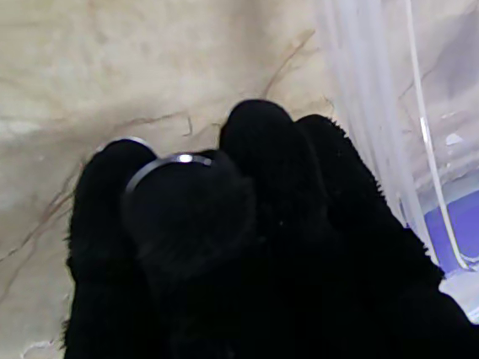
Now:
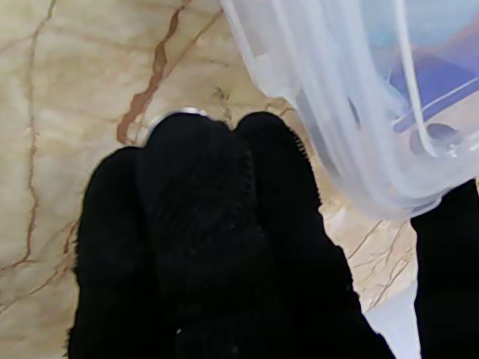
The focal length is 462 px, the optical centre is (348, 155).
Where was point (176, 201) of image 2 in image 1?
on the gripper
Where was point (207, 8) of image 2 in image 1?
hidden
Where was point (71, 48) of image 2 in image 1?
out of view
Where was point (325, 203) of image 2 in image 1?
out of view
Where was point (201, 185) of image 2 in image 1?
on the gripper
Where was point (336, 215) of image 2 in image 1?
out of view
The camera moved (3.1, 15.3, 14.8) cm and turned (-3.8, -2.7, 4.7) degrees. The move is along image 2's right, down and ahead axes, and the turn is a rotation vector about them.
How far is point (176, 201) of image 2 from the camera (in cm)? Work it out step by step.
In image 1: it moves with the camera, so can't triangulate
Estimated depth ≈ 8.6 cm
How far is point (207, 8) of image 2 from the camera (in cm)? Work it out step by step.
In image 1: hidden, so can't triangulate
Estimated depth ≈ 14.5 cm
